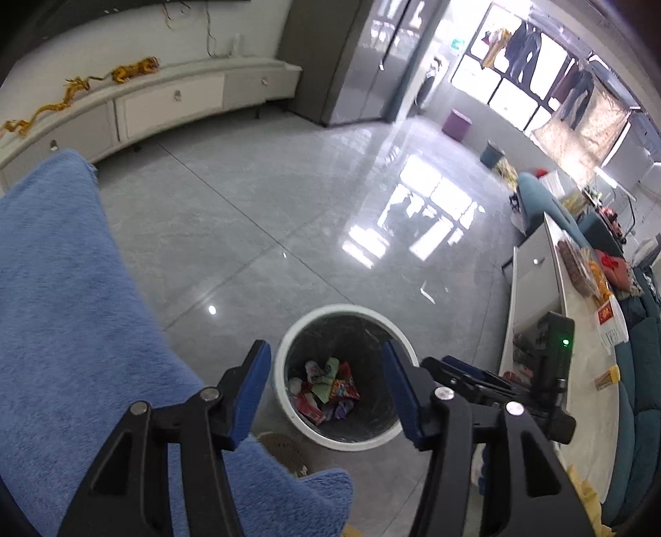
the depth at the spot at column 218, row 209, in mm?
866 mm
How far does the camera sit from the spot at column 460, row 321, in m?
0.887 m
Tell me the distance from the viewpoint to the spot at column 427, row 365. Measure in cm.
22.0 cm
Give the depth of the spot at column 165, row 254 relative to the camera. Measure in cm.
69.4 cm
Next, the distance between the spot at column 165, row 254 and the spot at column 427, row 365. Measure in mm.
792 mm
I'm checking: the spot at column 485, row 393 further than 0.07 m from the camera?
yes
